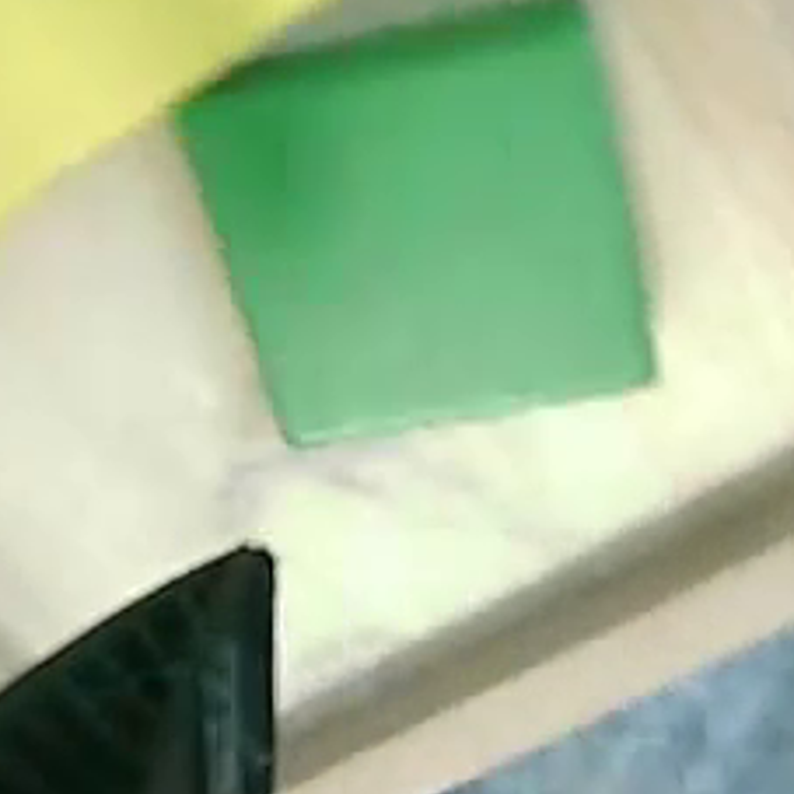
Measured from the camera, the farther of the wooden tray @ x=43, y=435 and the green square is the wooden tray.
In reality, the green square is 0.034 m wide.
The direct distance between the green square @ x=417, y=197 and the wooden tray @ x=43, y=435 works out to 0.050 m.
